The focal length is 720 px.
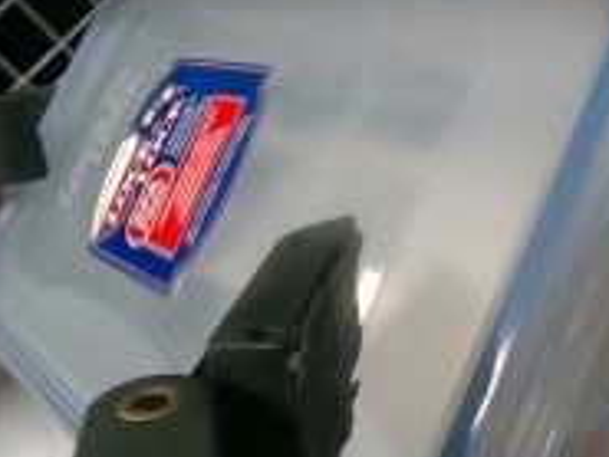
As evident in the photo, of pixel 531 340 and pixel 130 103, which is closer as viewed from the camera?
pixel 531 340

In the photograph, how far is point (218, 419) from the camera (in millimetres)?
71

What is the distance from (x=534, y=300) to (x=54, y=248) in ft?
0.531

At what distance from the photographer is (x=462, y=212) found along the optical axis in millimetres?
96

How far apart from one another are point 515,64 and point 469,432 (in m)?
0.055

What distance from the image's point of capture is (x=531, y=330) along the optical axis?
97mm

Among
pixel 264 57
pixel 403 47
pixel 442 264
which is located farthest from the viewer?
pixel 264 57

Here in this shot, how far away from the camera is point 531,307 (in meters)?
0.097

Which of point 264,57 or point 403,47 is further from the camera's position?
point 264,57

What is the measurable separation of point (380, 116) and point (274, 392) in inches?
2.87

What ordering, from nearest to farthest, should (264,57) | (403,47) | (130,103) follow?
(403,47) < (264,57) < (130,103)

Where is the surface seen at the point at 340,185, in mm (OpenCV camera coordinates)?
(7, -8, 130)

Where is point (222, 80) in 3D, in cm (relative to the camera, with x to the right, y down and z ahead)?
(-1.9, -3.7, 18.9)

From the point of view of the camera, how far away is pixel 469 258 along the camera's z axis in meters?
0.092

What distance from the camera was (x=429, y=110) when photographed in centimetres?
11.7

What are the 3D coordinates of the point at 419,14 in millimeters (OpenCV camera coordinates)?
(22, -40, 133)

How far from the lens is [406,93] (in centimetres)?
12.5

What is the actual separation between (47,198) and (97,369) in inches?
3.00

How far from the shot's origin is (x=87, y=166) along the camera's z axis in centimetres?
22.7

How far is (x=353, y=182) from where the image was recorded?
0.416 feet

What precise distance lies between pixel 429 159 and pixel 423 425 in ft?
0.132
